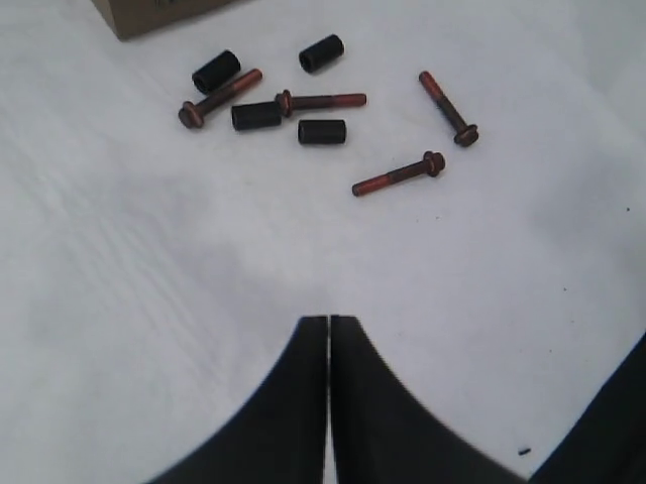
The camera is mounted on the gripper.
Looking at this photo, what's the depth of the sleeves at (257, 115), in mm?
362 mm

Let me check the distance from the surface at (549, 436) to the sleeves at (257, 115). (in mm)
288 mm

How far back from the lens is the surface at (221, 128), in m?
0.367 m

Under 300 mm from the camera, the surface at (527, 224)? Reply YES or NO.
NO

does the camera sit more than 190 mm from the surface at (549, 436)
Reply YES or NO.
YES

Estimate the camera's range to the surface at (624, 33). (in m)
0.482 m

